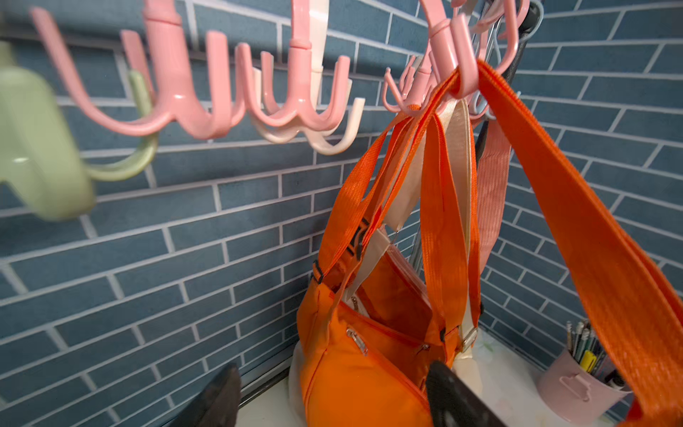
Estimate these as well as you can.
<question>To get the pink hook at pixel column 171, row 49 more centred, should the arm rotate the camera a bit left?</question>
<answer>yes</answer>
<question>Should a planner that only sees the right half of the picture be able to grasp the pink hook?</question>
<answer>no</answer>
